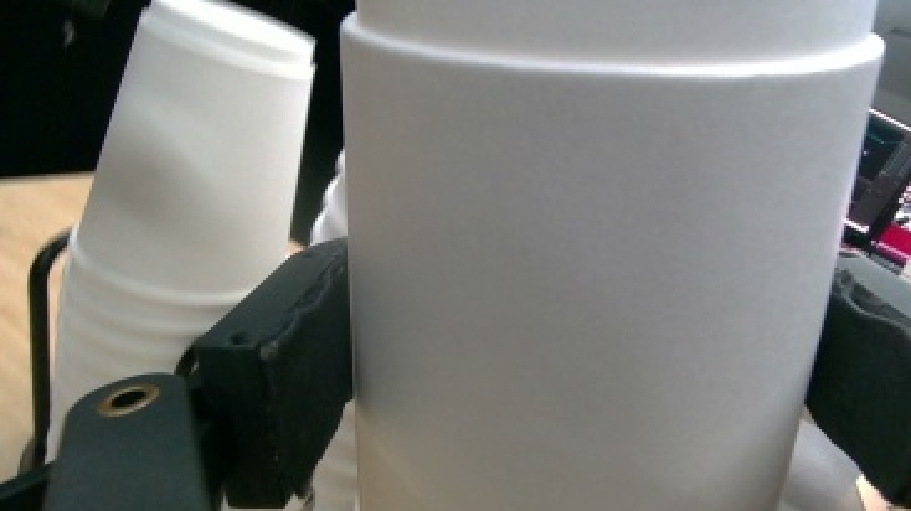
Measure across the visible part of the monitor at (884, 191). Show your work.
Real size ≈ 37.5 cm
Opposite edges: (873, 240), (902, 122)
Size in the image = √((902 - 873)² + (240 - 122)²) = 122 px
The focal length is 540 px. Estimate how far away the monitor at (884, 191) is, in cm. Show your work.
Depth = focal length × real size / size in the image = 540 × 37.5 / 122 = 166.0 cm
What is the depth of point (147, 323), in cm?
21.6
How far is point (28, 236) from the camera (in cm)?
41.9
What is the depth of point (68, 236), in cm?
23.8
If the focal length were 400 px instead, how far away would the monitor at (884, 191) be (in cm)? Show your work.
Depth = focal length × real size / size in the image = 400 × 37.5 / 122 = 123.0 cm
